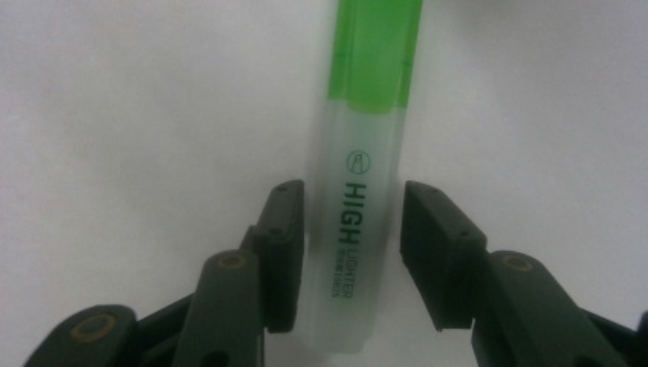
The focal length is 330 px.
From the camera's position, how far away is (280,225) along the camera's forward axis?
7.5 centimetres

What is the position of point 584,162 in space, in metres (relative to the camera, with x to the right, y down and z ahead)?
(0.098, -0.008, 0.123)

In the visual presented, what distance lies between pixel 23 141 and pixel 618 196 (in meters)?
0.217

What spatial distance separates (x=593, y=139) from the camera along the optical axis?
0.399 feet

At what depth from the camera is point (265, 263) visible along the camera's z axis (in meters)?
0.071

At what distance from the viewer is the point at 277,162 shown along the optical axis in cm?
11.8

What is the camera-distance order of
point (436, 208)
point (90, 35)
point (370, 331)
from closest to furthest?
point (436, 208) < point (90, 35) < point (370, 331)

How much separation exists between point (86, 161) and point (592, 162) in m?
0.184

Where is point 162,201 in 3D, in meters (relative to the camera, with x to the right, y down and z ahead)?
(-0.058, 0.006, 0.119)

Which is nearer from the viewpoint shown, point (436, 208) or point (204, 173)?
point (436, 208)

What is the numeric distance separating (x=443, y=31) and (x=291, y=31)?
52 mm

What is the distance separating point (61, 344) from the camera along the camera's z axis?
0.050 metres

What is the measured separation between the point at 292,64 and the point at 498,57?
7.1cm

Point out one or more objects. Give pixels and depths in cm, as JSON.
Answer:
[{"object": "green highlighter", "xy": [367, 190], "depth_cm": 9.2}]

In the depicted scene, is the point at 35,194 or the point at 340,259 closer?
the point at 340,259

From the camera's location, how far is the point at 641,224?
0.129m

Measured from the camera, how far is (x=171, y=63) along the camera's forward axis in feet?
0.363

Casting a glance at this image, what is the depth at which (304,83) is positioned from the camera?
0.113 m
